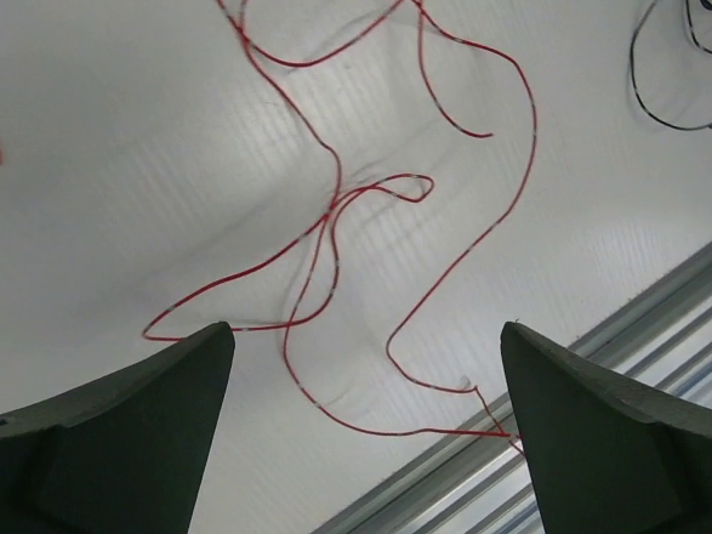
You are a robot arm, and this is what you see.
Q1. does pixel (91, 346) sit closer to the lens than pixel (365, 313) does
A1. yes

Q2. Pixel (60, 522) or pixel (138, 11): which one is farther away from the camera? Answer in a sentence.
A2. Of pixel (60, 522) and pixel (138, 11), the one with the larger depth is pixel (138, 11).

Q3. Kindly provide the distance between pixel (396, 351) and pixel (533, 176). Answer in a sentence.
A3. distance from pixel (396, 351) to pixel (533, 176) is roughly 11.9 cm

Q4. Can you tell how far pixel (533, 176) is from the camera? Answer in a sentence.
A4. The estimated depth of pixel (533, 176) from the camera is 25.0 cm.

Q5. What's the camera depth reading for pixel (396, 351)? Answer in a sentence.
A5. The picture puts pixel (396, 351) at a depth of 25.5 cm.

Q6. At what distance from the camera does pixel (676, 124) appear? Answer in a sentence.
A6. Along the camera's viewing axis, pixel (676, 124) is 27.1 cm out.

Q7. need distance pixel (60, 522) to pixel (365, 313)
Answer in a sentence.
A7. The segment joining pixel (60, 522) and pixel (365, 313) has a length of 18.1 cm.

